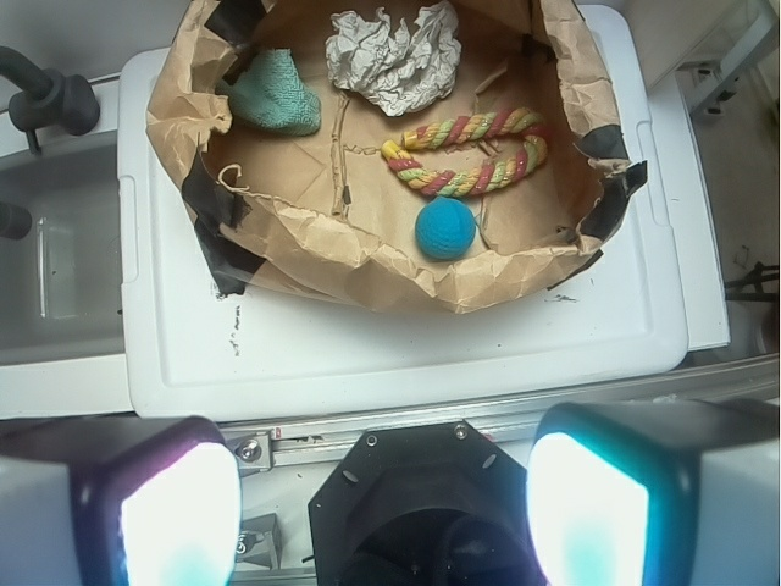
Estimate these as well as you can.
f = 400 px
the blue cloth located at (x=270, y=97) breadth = 4.8 cm
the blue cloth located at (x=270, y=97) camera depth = 27.7 cm
